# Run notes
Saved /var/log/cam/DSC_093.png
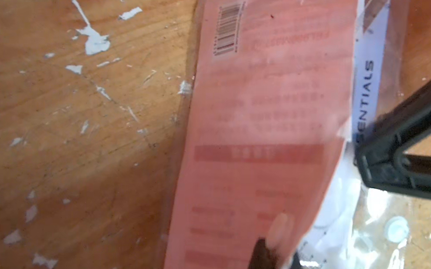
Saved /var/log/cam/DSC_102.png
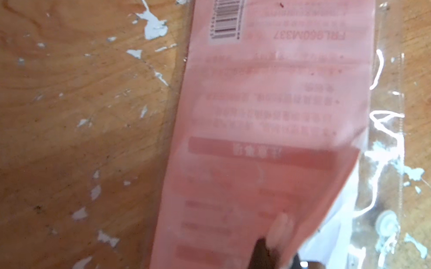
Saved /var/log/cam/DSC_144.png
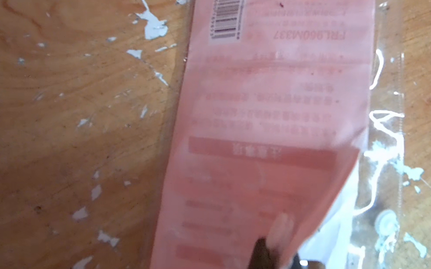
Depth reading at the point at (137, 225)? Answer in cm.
Roughly 12.7 cm
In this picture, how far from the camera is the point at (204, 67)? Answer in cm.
Roughly 12.9 cm
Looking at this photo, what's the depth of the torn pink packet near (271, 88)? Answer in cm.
Roughly 11.6 cm
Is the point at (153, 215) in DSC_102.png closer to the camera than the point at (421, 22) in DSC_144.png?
Yes
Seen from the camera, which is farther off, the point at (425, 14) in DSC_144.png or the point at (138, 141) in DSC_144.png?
The point at (425, 14) in DSC_144.png
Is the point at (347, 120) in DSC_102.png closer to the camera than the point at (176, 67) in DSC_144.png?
Yes
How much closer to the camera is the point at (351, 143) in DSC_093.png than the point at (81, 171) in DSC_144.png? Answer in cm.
2.0 cm
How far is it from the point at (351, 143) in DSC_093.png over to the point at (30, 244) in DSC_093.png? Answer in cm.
Roughly 12.2 cm
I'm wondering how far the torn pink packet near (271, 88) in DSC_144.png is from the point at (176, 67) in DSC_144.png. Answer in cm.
Roughly 4.5 cm
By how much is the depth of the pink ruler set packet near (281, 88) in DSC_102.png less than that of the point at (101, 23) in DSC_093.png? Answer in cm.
2.9 cm
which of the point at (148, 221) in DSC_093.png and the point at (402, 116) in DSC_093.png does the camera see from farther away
The point at (148, 221) in DSC_093.png
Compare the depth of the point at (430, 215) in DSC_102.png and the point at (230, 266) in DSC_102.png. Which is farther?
The point at (430, 215) in DSC_102.png
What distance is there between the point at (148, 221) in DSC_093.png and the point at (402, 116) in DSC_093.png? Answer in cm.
Roughly 10.9 cm
